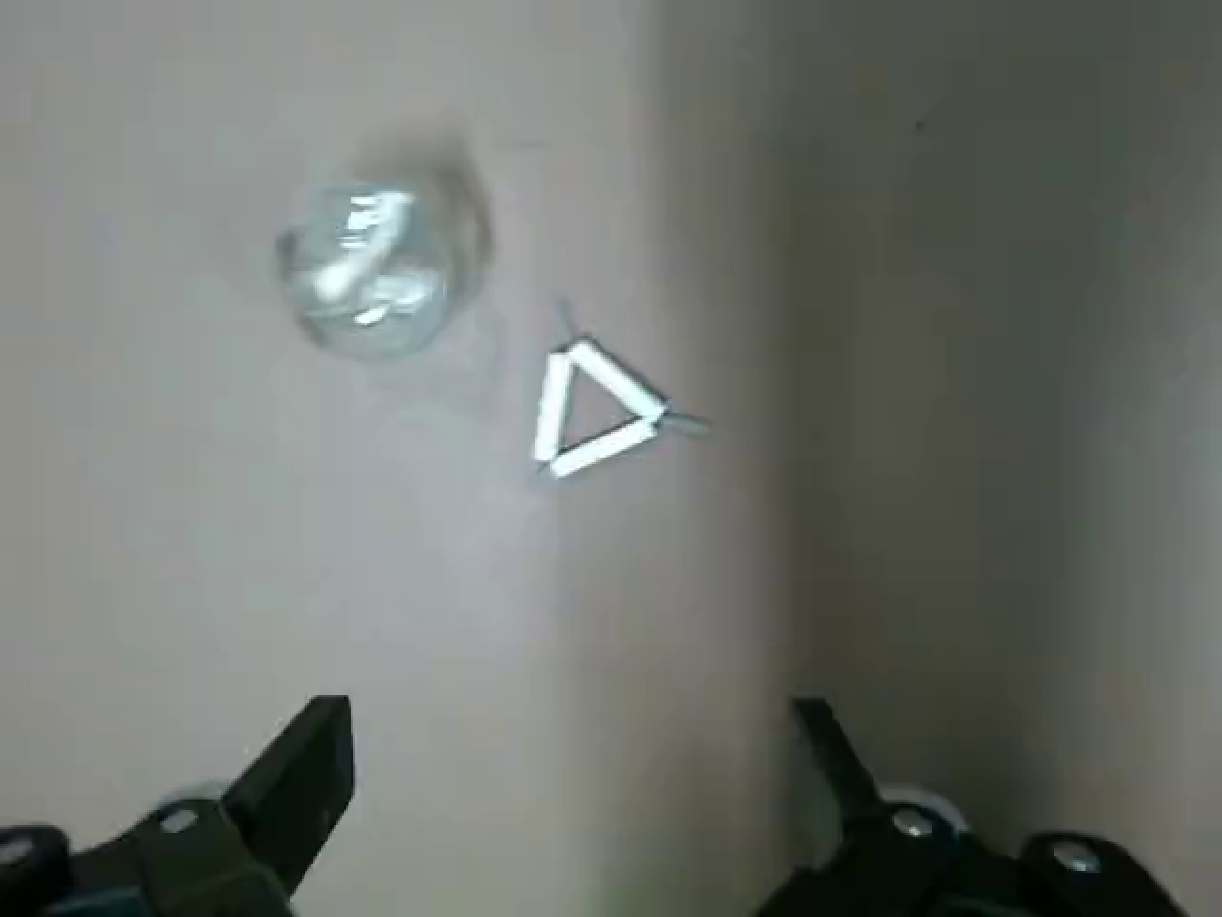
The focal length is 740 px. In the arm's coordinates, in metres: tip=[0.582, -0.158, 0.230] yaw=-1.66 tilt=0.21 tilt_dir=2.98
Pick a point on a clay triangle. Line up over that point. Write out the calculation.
Clay triangle: pixel (590, 411)
Going straight down, the gripper lands at: (611, 416)
Offset right in the picture ≈ -0.010 m
Offset up in the picture ≈ 0.002 m
Picture right, in the arm's axes = (cos(yaw), sin(yaw)) = (cos(-1.66), sin(-1.66)) = (-0.089, -0.996)
Picture up, in the arm's axes = (-sin(yaw), cos(yaw)) = (0.996, -0.089)
Move = offset right * picture right + offset up * picture up = -0.010 * (-0.089, -0.996) + 0.002 * (0.996, -0.089) = (0.003, 0.010) m
Target = tip + move = (0.582, -0.158) + (0.003, 0.010) = (0.585, -0.148) m
Distance to move = sqrt(0.003^2 + 0.010^2) = 0.010 m
Already lined up (within 0.02 m)? 0.010 < 0.02, so yes
